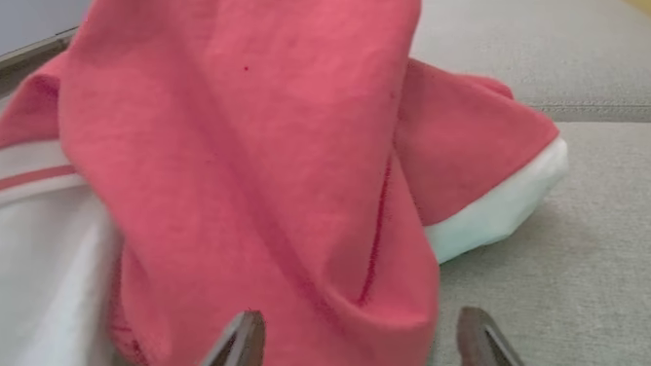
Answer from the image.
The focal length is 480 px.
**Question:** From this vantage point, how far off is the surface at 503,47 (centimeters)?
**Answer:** 61.3 centimeters.

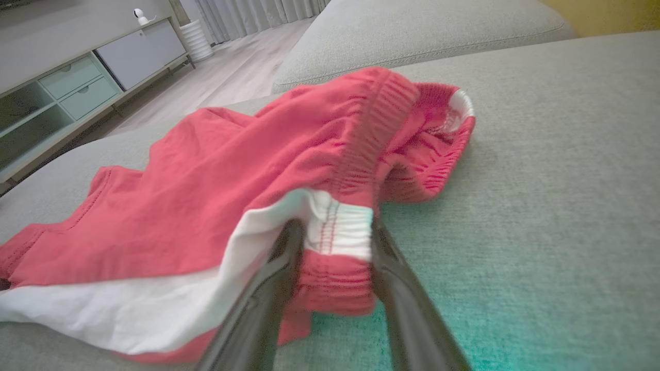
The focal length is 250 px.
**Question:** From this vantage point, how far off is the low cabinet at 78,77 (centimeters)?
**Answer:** 162.9 centimeters.

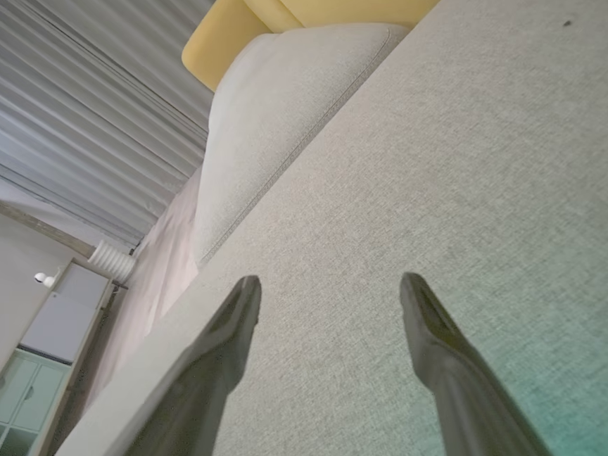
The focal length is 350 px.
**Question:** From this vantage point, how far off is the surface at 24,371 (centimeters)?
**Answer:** 197.5 centimeters.

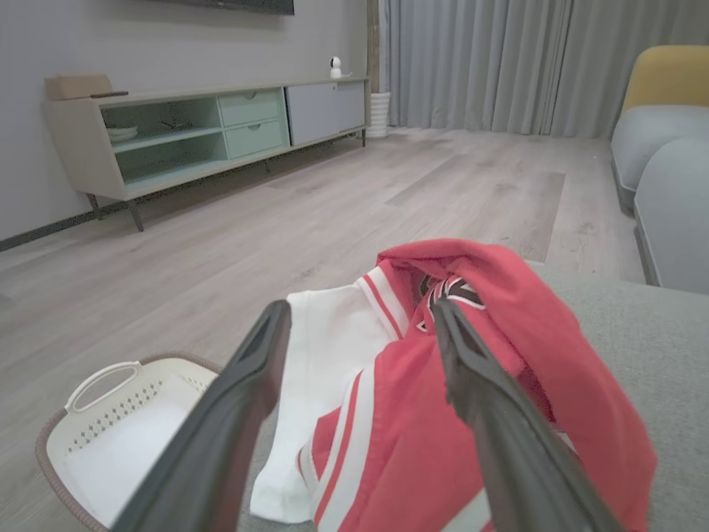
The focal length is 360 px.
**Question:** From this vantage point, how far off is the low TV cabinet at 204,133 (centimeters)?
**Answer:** 170.2 centimeters.

